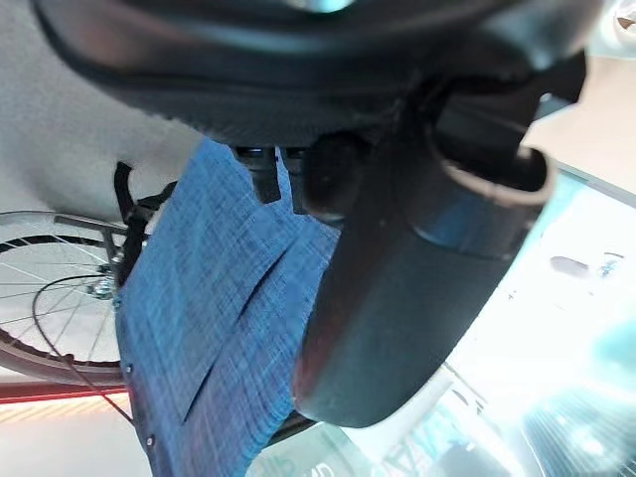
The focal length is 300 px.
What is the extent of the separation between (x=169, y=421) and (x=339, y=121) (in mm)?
462

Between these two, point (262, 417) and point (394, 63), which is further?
point (262, 417)

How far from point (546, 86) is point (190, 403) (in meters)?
0.418

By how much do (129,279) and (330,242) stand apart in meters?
0.477

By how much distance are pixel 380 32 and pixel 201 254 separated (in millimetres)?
405

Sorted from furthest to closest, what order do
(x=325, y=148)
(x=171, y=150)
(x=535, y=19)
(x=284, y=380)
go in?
(x=171, y=150) → (x=284, y=380) → (x=325, y=148) → (x=535, y=19)

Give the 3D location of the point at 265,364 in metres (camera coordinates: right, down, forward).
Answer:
(-0.062, 0.108, 0.282)

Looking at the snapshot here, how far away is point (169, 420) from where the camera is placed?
0.388 metres

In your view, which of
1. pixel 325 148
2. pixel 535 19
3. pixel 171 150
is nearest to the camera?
pixel 535 19

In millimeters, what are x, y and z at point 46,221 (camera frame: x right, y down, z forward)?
(-622, -60, 652)

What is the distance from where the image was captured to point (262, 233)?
334mm

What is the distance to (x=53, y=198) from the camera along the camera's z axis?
644 mm

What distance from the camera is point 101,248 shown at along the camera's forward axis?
0.759 metres

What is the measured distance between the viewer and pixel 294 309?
0.279 meters

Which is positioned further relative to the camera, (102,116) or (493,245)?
(102,116)

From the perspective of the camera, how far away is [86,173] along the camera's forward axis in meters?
0.660

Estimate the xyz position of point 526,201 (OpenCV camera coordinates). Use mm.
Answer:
(28, -7, 44)

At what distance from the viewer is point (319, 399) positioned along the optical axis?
7.1cm

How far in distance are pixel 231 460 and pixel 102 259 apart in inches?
28.53

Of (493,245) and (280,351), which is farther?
(280,351)

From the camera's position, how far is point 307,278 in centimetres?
27.9

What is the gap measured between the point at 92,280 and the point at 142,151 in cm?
36.4

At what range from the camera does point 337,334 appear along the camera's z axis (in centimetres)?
6.2
